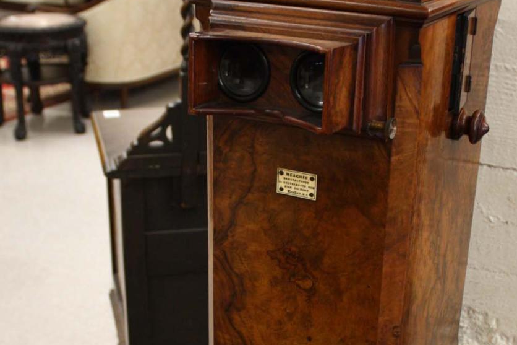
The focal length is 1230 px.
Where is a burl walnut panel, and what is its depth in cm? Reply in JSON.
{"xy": [295, 282], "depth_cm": 122.2}
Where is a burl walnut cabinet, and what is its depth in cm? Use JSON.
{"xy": [336, 222], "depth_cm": 118.0}
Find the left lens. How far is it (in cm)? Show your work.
Location: (243, 72)
Opposite edges: (240, 42), (247, 101)
Size in the image = √((247 - 240)² + (101 - 42)²) = 59 px
Physical size ≈ 5.6 cm
Distance from the camera = focal length · physical size / size in the image = 1230 · 5.6 / 59 = 116.7 cm
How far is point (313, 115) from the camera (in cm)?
112.1
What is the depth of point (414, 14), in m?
1.069
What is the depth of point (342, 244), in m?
1.185
